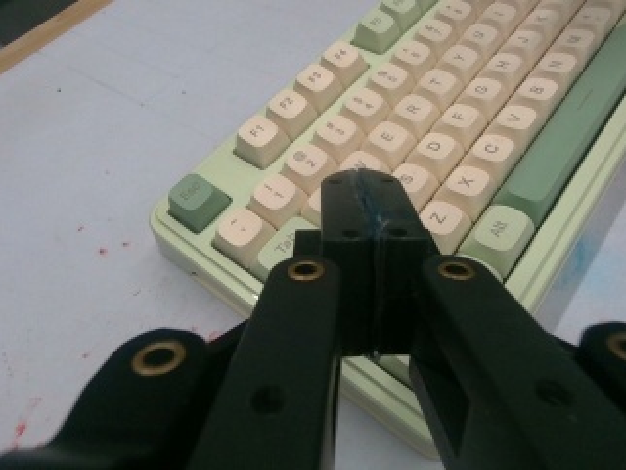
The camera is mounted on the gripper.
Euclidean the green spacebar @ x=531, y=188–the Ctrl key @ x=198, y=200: 12 centimeters.
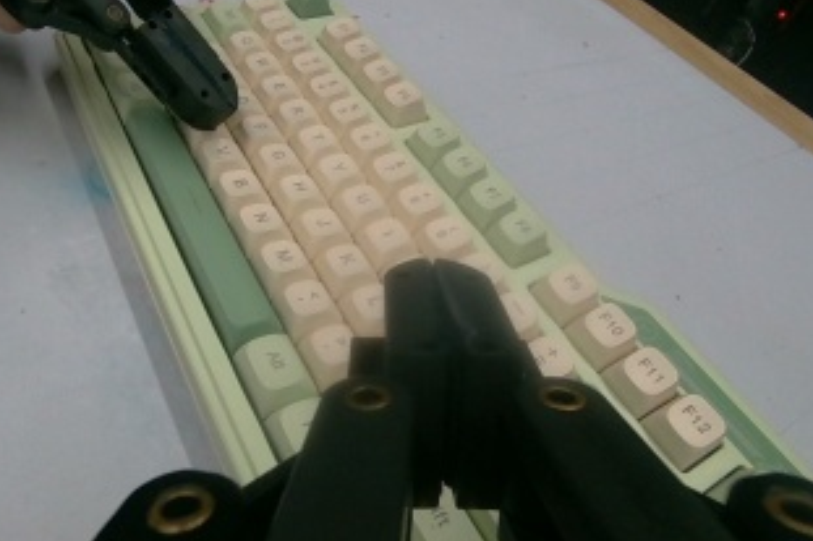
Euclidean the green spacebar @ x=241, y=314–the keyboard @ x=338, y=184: 7 centimeters.
